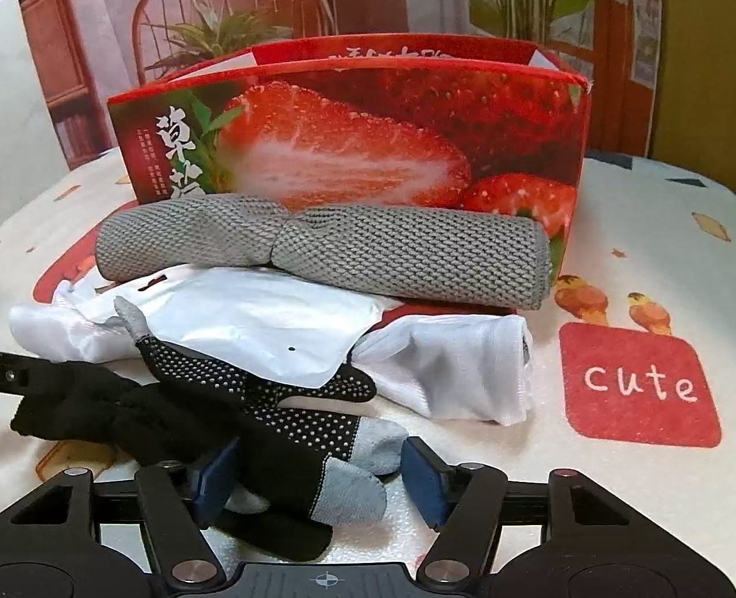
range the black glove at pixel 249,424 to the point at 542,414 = 0.129m
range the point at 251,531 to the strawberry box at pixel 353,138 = 0.198m
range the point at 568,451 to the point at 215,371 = 0.155m
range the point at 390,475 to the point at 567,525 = 0.103m
